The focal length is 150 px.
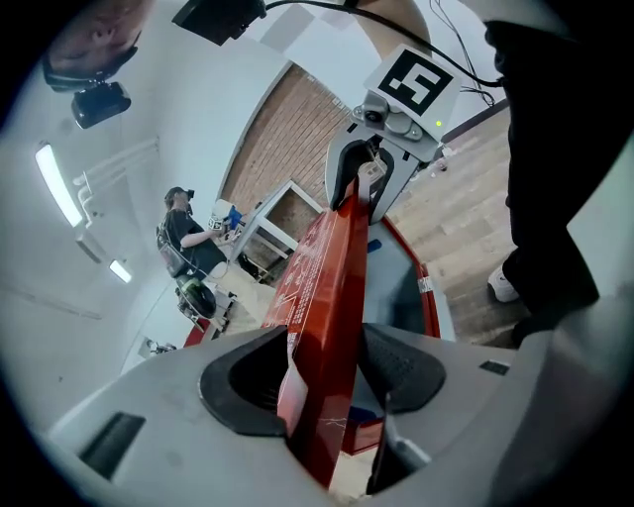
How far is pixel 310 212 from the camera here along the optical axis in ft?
6.12

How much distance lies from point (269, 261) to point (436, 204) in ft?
8.80

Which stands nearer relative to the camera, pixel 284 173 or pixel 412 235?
pixel 412 235

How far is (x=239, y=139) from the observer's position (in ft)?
3.96

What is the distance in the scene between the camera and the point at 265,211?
1.14 meters

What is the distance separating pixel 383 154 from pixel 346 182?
6.1 centimetres

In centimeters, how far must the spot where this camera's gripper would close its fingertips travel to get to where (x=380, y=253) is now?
28.0

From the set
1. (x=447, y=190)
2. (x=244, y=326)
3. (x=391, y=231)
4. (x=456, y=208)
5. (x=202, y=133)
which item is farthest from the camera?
(x=244, y=326)

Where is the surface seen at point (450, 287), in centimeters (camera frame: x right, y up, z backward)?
(52.6, -14.5, -48.9)

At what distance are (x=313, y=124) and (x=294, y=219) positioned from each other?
45.67 inches

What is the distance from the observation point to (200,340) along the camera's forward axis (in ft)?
9.57

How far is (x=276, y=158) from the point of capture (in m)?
1.43

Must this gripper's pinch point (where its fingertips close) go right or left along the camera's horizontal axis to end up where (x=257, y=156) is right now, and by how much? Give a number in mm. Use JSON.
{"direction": "left", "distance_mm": 720}

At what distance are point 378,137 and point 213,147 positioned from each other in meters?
2.02

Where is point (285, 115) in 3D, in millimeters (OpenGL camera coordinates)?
(-328, 1289, -1098)

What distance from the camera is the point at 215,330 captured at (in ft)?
11.87

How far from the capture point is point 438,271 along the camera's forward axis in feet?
1.86

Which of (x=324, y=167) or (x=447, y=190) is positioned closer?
(x=447, y=190)

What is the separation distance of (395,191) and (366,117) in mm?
90

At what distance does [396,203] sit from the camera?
1.07m

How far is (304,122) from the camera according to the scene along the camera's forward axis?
1.13 m

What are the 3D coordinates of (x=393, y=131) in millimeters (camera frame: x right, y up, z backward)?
(78, 130, -125)

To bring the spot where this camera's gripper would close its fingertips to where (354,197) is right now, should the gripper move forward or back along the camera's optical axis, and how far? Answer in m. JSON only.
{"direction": "forward", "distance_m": 0.073}

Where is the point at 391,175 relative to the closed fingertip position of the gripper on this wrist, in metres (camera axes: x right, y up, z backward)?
(0.074, 0.142, -0.043)

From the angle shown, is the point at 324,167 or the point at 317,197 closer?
the point at 324,167

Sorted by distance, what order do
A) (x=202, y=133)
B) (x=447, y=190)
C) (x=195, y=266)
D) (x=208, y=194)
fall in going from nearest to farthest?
(x=447, y=190), (x=195, y=266), (x=202, y=133), (x=208, y=194)

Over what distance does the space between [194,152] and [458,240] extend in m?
2.61
